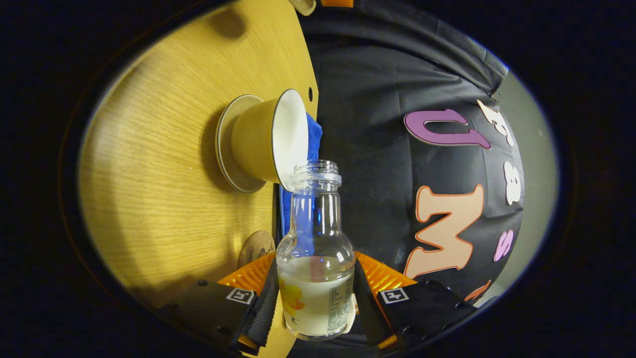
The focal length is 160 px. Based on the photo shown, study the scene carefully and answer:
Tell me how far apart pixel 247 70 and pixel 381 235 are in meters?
0.558

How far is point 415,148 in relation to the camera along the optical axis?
0.479 meters

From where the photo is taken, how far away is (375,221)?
46.8 cm

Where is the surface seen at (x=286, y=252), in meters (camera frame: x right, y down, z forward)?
(-0.023, 0.056, 0.100)

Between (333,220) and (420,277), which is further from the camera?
(420,277)

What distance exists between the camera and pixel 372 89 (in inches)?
18.37

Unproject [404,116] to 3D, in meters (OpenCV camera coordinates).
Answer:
(0.319, -0.279, 0.478)

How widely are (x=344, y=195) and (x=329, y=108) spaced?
1.204ft

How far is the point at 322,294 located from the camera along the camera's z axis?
0.082 metres

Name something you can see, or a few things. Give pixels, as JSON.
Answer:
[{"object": "tipped water bottle", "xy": [316, 248]}]

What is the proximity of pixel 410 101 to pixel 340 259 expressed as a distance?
653mm

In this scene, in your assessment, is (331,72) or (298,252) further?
(331,72)

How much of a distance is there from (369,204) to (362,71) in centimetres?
56.0

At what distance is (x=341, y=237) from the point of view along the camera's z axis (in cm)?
10.5

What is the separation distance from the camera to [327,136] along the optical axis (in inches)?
22.00

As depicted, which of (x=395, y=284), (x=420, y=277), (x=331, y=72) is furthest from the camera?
(x=331, y=72)

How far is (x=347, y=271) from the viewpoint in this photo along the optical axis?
93mm

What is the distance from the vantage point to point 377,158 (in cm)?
50.6
